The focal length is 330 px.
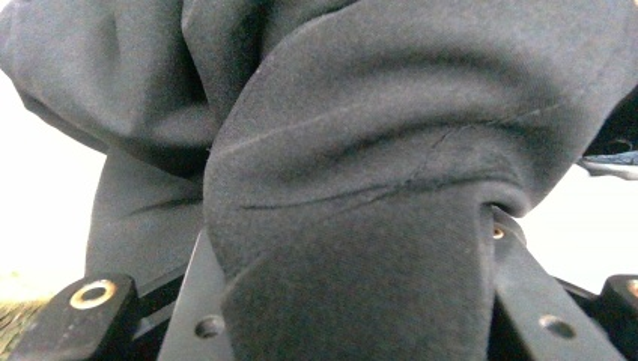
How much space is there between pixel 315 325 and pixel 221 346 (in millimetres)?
17

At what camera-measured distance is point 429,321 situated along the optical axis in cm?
5.8

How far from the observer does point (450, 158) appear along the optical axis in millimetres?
68

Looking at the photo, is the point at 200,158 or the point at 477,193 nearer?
the point at 477,193

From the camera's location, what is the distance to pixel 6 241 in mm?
197

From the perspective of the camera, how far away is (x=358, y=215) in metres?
0.07

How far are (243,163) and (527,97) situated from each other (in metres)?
0.06

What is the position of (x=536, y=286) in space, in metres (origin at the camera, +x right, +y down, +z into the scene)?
(0.043, 0.021, 0.064)

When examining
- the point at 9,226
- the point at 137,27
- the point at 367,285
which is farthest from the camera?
the point at 9,226

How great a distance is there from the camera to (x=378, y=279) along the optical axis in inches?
2.43

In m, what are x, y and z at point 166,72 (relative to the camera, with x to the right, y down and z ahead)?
(-0.049, -0.035, 0.105)

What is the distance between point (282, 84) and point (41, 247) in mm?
216

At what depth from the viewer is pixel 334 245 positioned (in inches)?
2.57

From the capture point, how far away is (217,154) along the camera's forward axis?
0.07 meters

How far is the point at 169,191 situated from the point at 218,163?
0.271 feet

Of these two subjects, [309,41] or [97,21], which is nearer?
[309,41]

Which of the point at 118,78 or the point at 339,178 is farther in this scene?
the point at 118,78

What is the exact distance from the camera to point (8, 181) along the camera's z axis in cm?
20.8

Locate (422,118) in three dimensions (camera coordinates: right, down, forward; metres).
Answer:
(0.021, -0.013, 0.067)

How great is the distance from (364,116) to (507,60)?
0.03 m

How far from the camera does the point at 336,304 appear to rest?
0.06 meters

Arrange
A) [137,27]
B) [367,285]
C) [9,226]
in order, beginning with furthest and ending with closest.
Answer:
1. [9,226]
2. [137,27]
3. [367,285]

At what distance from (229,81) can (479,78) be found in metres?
0.07
